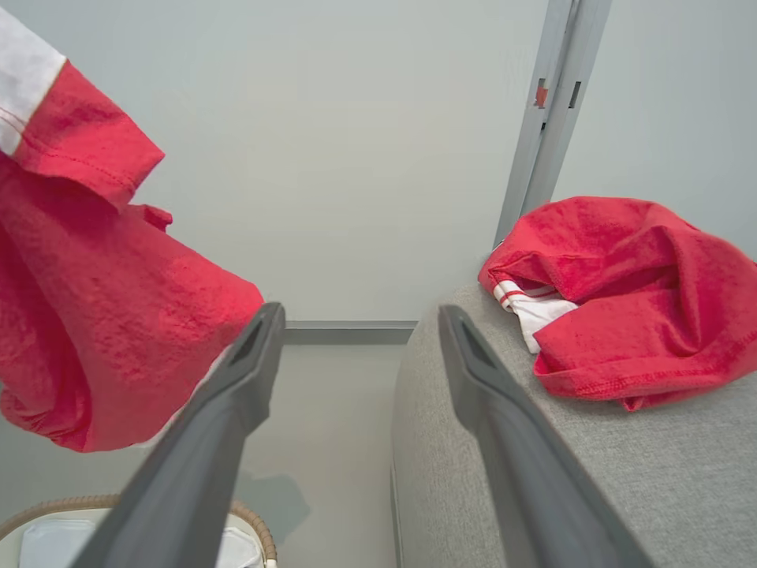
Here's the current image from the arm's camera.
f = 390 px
How much is the width of the cloth located at <682, 320>? -> 181 mm
